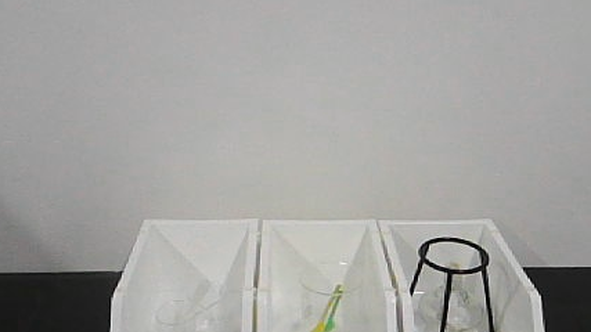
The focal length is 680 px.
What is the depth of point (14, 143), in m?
0.94
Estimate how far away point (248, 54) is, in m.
0.89
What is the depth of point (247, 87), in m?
0.90
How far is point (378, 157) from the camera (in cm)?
94.8
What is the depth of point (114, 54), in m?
0.88
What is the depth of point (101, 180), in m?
0.95
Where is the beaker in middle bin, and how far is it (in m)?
(323, 295), 0.936 m
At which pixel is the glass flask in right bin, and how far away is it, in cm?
(464, 327), 85.8 cm
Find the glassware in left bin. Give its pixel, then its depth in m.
(180, 324), 0.875 m
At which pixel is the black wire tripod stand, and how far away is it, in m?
(439, 240), 0.914 m
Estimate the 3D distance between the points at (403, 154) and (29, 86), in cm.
51.1
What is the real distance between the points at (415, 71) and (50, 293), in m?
0.59
